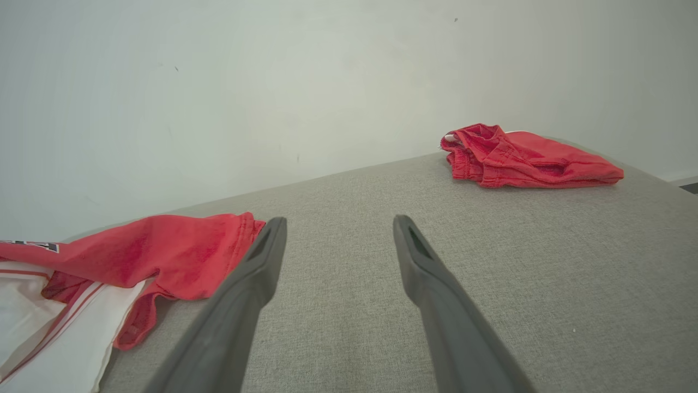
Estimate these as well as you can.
(1) From the camera, how far is the spot at column 133, row 350? Use inches.
Solution: 9.1
(2) Distance of the spot at column 525, row 206 from camera < 8 inches?
Solution: no
(3) The spot at column 525, row 206 from the spot at column 304, row 343, distance? Use inches.
Solution: 10.2
